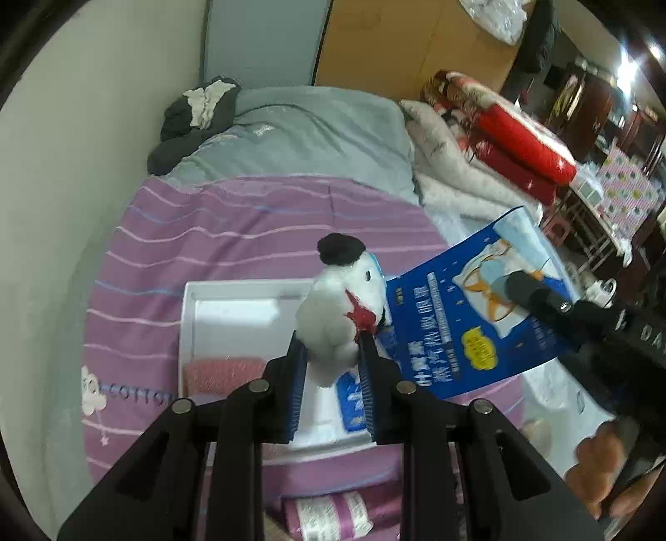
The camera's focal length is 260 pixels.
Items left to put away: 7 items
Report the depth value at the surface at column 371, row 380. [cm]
8.3 centimeters
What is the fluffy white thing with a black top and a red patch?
A small plush toy
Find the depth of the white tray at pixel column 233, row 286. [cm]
27.5 centimeters
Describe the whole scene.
A black two-fingered gripper is at a white tray lying on purple striped bedding, with a white plush toy between its fingers. A second gripper on the right holds a blue packet with white writing, and a person's hand is visible near it. Folded red and white bedding is piled up behind, next to a cluttered part of the room.
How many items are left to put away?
There are 7 items left to put away.
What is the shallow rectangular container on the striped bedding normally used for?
Holding or carrying small items
